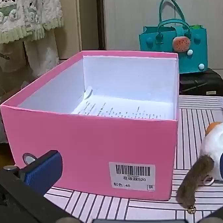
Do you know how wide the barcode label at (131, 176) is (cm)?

About 5.2 centimeters, judging by the image.

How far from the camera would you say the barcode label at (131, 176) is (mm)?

Estimated at 263 millimeters.

